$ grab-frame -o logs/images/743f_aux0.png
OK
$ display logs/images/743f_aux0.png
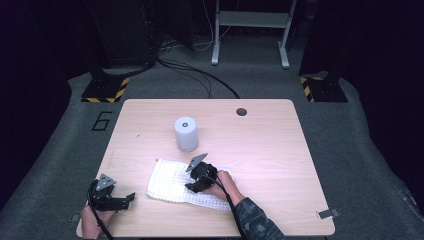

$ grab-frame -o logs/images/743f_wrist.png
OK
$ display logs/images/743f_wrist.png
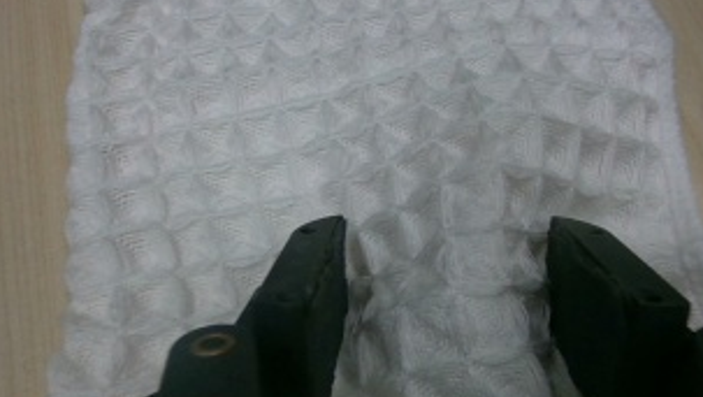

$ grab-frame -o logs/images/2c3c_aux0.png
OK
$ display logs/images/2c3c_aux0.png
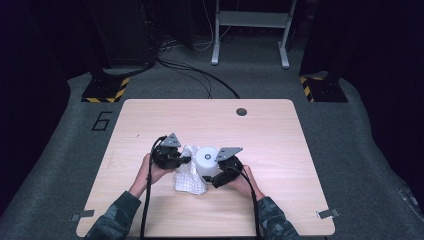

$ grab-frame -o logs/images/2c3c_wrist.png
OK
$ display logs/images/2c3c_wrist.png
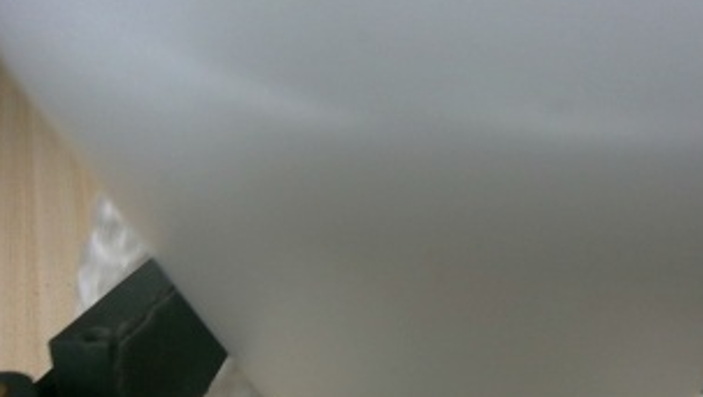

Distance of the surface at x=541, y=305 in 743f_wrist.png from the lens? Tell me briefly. Somewhere near 8.9 centimetres.
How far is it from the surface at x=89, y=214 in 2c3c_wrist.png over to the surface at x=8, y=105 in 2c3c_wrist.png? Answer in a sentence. That's roughly 7.5 centimetres.
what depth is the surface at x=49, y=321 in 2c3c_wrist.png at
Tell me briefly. 15.5 centimetres or so.
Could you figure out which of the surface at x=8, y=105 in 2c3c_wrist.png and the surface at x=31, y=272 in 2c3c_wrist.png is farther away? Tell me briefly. Probably the surface at x=8, y=105 in 2c3c_wrist.png.
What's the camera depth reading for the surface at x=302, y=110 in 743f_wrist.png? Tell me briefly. Roughly 13.4 centimetres.
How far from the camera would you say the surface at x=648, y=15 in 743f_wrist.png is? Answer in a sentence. The depth is 13.5 centimetres.
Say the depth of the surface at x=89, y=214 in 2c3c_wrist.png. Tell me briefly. About 17.9 centimetres.
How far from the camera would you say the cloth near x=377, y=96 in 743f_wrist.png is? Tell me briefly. Looks like 13.3 centimetres.
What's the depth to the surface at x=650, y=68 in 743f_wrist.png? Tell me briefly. 12.8 centimetres from the camera.
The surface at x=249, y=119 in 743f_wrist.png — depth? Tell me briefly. Close to 13.4 centimetres.
